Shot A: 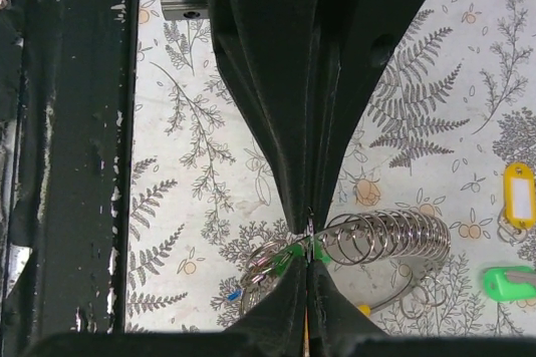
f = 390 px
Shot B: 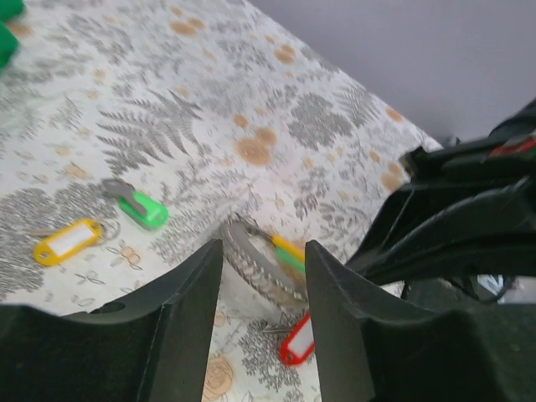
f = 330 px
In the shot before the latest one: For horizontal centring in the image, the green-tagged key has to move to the left.
